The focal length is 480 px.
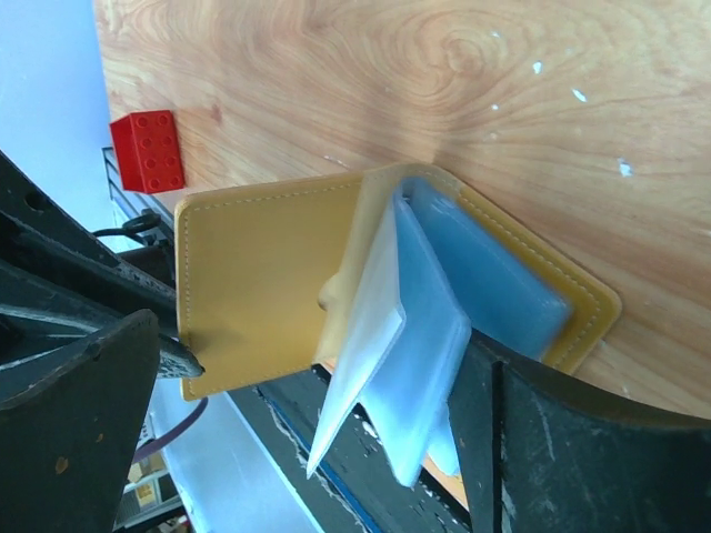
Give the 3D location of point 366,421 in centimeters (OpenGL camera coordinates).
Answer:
(0.5, -7.9, -24.5)

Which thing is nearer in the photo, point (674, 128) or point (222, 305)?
point (674, 128)

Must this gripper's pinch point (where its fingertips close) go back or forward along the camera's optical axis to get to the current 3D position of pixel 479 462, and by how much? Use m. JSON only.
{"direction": "back", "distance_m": 0.037}

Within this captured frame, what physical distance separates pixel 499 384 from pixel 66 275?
5.80 inches

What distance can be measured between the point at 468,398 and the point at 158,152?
33.3 centimetres

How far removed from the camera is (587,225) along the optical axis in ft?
0.422

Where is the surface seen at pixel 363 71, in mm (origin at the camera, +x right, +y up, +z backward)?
(3, 75, -182)

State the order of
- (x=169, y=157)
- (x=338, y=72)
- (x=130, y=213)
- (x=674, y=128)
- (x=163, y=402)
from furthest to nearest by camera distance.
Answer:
1. (x=163, y=402)
2. (x=130, y=213)
3. (x=169, y=157)
4. (x=338, y=72)
5. (x=674, y=128)

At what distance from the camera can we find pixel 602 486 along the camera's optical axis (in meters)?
0.065

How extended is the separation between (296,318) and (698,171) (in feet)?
0.417

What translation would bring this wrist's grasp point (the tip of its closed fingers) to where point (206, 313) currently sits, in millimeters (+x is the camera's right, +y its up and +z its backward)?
(-33, 1, -13)

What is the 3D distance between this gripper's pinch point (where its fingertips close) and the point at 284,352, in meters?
0.045

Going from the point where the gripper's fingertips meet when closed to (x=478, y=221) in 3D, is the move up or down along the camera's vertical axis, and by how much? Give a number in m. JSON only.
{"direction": "up", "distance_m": 0.031}

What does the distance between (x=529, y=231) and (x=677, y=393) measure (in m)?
0.054

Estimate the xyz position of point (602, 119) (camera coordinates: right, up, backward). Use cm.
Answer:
(5.9, 3.6, -11.9)

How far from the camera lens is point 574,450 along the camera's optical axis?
71mm

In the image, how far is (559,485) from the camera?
7.5 cm

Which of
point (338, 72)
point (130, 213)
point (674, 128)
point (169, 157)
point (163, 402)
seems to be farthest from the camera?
point (163, 402)

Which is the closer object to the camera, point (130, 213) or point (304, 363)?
point (304, 363)

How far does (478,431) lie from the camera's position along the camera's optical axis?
0.367 ft

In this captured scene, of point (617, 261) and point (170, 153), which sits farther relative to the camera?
point (170, 153)

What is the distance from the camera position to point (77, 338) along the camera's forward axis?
161mm

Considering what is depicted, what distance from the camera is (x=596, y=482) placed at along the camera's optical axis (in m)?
0.066

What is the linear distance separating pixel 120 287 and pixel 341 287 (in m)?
0.080

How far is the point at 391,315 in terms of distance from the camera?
0.129m

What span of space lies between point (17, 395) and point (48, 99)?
25.00 inches

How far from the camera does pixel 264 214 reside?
5.85 inches
